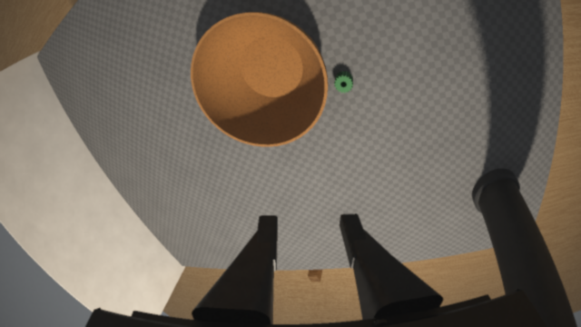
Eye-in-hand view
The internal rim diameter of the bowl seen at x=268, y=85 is 6.2 inches.
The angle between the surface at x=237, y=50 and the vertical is 45°.
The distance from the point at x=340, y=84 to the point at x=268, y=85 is 4.0 inches.
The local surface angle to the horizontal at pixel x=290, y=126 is 69°.
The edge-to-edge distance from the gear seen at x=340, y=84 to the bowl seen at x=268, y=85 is 0.7 inches.
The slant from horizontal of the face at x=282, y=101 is 44°.
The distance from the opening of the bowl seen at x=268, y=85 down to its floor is 2.7 inches.
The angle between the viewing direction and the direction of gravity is 39°.
